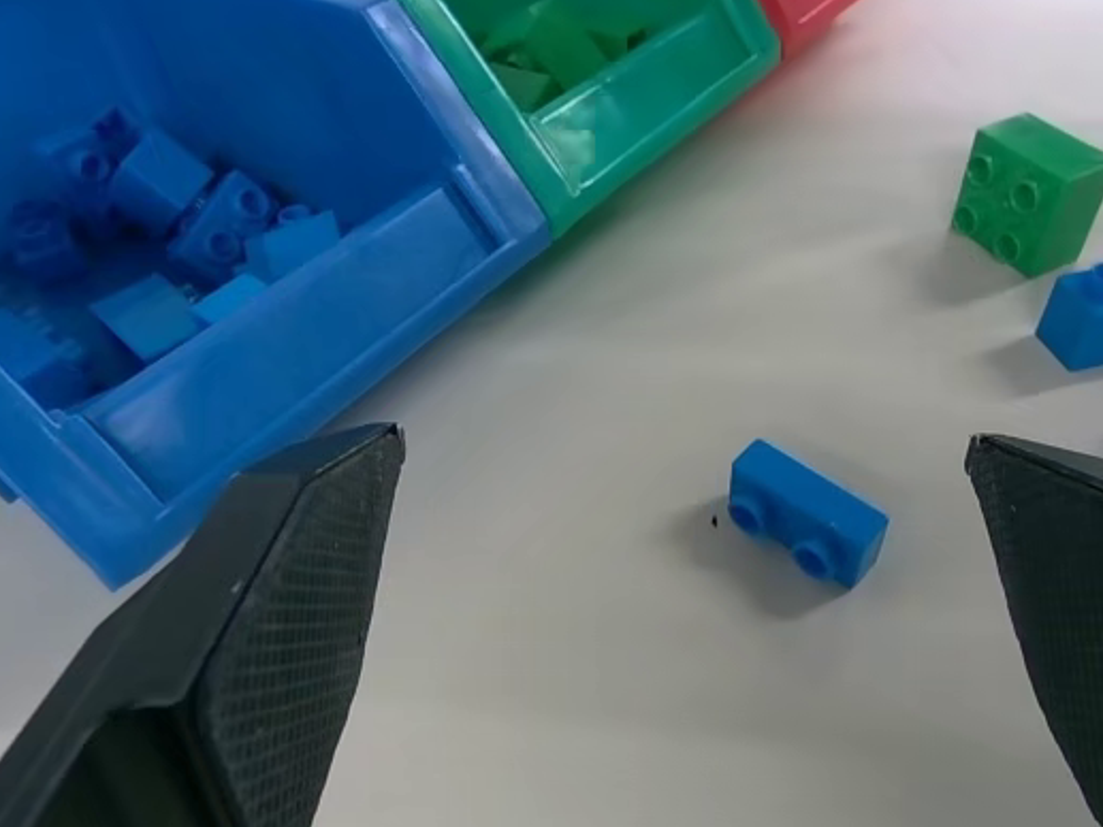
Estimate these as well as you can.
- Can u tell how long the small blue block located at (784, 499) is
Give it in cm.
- Approx. 3.3 cm
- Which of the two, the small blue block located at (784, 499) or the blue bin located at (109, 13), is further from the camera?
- The blue bin
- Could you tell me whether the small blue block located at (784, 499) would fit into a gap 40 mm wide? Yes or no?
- Yes
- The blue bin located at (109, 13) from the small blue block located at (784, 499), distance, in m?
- Approx. 0.246 m
